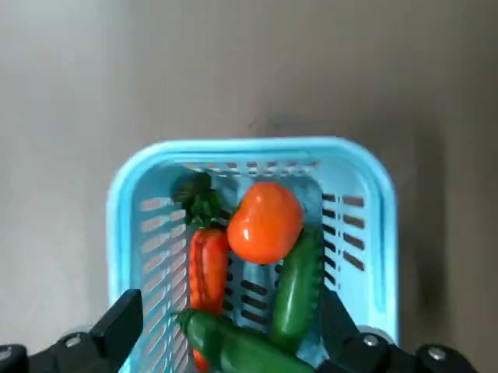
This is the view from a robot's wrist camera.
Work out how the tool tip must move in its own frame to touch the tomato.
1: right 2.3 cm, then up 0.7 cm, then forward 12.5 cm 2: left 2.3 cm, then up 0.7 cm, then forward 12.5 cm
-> 1
